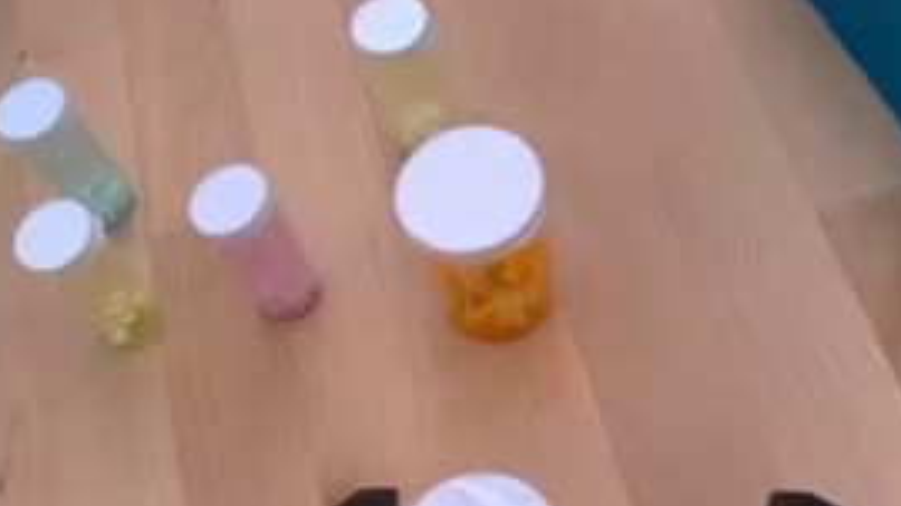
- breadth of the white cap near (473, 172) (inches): 2
